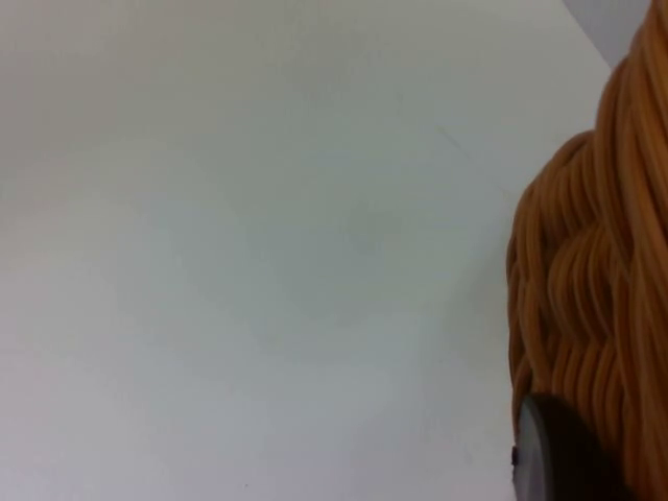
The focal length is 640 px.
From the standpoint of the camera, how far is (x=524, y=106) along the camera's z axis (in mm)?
483

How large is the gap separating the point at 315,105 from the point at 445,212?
0.367ft

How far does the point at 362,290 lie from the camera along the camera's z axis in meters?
0.391

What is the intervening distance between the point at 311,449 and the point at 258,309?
84 millimetres

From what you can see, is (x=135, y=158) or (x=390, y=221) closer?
(x=135, y=158)

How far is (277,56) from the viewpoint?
391mm

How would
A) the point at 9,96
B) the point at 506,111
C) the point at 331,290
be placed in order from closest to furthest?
the point at 9,96, the point at 331,290, the point at 506,111

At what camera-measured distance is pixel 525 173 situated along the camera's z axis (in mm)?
471

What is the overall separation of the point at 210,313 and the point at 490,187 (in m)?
0.222

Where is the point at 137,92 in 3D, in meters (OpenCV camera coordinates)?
(-0.108, -0.091, 0.346)

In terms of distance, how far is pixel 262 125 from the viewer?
37.8cm

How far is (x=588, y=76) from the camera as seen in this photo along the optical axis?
52.2 cm

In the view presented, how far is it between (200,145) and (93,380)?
0.137m

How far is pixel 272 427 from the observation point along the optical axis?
0.350 metres

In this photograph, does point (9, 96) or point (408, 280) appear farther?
point (408, 280)

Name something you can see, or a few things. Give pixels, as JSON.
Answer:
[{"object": "basket", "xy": [596, 303]}]

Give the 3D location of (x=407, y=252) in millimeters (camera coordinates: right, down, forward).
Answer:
(45, -6, 411)

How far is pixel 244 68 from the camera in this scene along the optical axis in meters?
0.379
